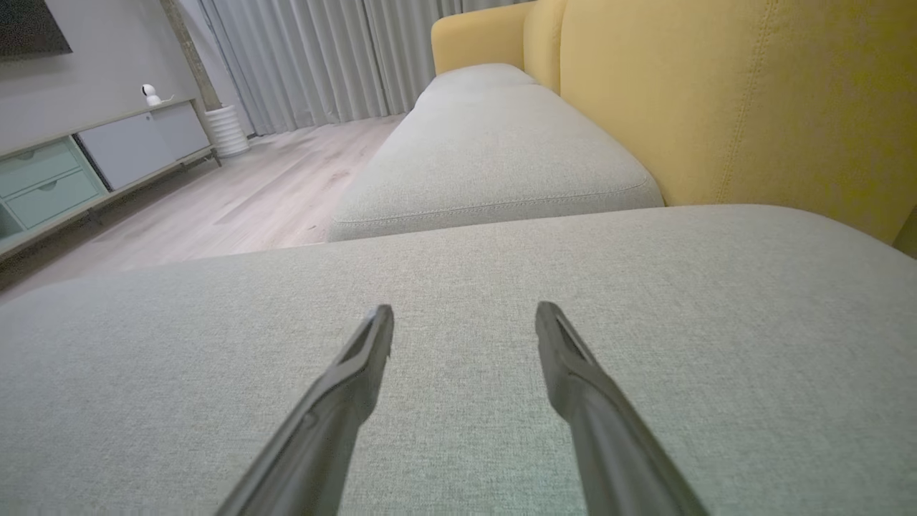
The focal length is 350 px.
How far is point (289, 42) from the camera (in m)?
3.086
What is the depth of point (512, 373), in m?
0.207
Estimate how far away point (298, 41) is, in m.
3.086
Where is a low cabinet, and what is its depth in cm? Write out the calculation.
Position in the image: (71, 172)
Opposite edges: (73, 131), (107, 202)
Size in pixels = sqrt((107 - 73)^2 + (202 - 131)^2) = 79 px
Actual size: about 36.7 cm
Depth = focal length * actual size / size in pixels = 350 * 36.7 / 79 = 162.6 cm
